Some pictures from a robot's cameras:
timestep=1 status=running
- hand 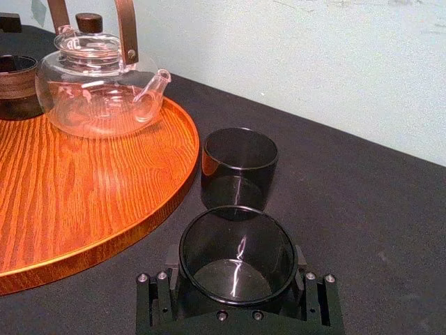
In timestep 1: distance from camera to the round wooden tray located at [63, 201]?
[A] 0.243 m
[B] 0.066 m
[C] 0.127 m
[A]
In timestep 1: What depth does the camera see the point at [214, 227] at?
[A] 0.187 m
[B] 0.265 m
[A]
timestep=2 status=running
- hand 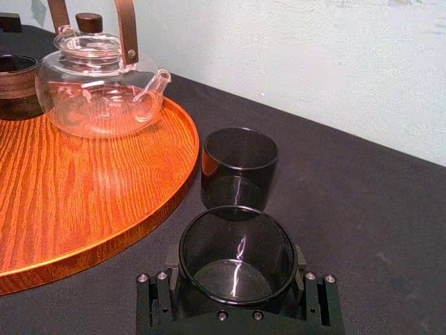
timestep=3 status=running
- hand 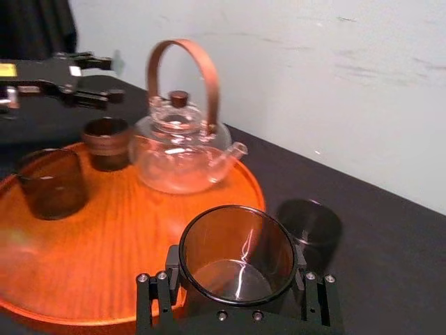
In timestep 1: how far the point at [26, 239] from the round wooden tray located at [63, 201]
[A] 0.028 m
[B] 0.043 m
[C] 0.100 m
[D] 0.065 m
[B]
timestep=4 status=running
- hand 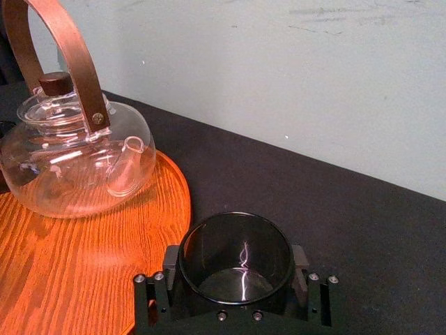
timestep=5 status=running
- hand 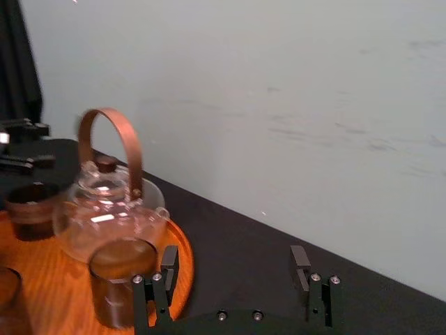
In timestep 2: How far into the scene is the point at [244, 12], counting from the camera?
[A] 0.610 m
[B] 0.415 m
[B]
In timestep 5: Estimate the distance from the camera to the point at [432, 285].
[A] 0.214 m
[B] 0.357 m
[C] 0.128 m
[B]
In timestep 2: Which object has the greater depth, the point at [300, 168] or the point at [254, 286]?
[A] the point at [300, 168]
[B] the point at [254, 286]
[A]
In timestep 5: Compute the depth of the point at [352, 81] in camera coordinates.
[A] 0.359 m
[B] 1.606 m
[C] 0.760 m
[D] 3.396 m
[A]
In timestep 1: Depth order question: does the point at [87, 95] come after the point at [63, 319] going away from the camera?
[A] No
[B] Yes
[B]
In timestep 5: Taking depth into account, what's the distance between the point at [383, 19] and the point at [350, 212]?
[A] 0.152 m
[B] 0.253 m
[B]
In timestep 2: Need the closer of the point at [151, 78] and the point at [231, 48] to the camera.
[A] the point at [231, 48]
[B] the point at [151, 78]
[B]
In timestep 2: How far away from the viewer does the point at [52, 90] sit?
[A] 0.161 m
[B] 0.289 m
[B]
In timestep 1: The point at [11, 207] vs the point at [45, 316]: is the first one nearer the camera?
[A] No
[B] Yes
[A]
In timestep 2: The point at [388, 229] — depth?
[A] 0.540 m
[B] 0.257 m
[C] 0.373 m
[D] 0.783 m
[B]
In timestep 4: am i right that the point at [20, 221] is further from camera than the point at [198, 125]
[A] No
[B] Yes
[A]
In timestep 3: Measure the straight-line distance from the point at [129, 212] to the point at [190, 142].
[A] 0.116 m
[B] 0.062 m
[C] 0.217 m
[A]
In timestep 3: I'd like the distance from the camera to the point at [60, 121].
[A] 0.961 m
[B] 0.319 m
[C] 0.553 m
[C]
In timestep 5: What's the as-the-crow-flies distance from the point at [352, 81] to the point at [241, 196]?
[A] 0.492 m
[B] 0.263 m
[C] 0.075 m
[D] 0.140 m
[B]
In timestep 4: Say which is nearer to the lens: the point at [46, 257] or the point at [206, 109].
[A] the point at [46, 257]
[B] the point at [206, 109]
[A]
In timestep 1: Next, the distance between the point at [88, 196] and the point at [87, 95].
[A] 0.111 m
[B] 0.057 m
[A]
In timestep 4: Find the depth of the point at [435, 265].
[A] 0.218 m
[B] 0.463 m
[A]
